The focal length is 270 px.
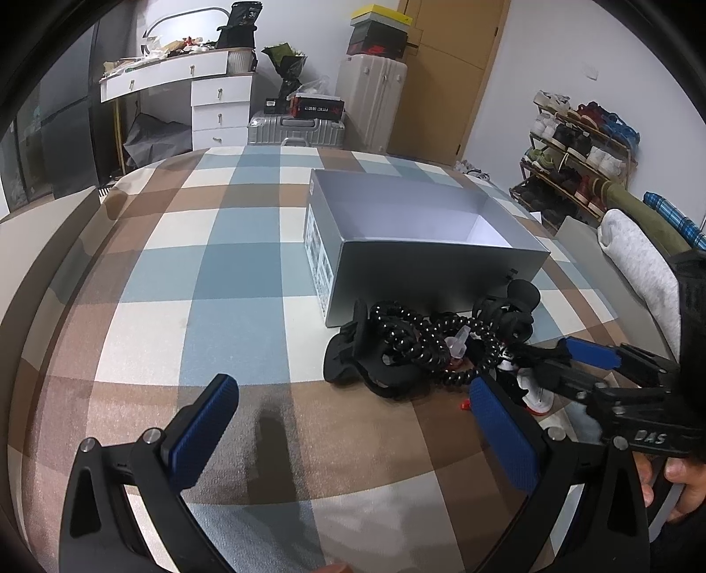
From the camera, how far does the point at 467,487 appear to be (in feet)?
0.358

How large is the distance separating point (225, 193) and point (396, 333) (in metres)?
0.251

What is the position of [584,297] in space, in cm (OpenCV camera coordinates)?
(32.1, -0.5, 27.6)

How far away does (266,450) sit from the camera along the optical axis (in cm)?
10.9

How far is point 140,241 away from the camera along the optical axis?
0.605 feet

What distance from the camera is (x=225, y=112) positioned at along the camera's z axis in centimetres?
107.1

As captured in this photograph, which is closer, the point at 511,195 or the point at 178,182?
the point at 178,182

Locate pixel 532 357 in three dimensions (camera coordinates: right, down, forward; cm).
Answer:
(11.9, 3.7, 14.9)

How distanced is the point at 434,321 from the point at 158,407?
17.3 cm

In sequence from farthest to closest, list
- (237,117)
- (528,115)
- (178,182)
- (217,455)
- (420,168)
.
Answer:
(528,115)
(237,117)
(420,168)
(178,182)
(217,455)

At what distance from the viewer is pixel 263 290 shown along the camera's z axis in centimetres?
17.7

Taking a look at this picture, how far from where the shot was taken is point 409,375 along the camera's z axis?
122mm

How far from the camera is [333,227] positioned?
0.134 meters

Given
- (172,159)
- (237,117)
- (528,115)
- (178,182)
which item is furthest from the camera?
(528,115)

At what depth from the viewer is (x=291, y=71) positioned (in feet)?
3.782

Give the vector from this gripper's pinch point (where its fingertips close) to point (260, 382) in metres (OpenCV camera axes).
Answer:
(-0.048, 0.008, 0.002)

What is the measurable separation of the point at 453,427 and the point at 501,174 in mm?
2130

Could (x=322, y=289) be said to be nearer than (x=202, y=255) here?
Yes

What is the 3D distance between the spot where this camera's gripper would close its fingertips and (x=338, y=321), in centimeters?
4.1

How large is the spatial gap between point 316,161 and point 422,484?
408 mm

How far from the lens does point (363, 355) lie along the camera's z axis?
0.413ft

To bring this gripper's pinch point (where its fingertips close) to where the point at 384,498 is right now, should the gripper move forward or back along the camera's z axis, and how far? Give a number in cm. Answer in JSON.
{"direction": "back", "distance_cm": 2.8}

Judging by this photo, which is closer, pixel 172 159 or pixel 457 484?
pixel 457 484

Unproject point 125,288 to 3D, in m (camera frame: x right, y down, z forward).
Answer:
(-0.169, -0.009, 0.149)

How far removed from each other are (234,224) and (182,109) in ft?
6.202

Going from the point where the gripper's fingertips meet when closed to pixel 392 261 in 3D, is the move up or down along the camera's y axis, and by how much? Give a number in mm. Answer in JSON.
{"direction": "up", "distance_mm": 55}

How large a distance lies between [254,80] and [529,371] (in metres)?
1.678
